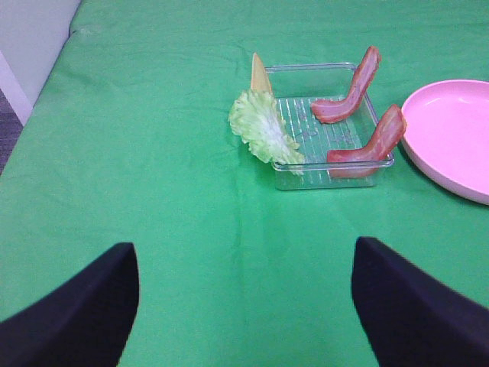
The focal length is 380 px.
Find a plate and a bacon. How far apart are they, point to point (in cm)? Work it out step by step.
Plate: at (445, 141), depth ~ 49.3 cm
Bacon: at (328, 111), depth ~ 53.1 cm
Offset across the image ~ 14.9 cm
Depth offset = 53.1 - 49.3 = 3.8 cm
Total distance = sqrt(offset across the image**2 + depth offset**2) = sqrt(14.9**2 + 3.8**2) = 15.4 cm
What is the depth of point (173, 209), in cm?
43.2
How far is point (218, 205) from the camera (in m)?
0.43
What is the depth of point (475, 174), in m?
0.46
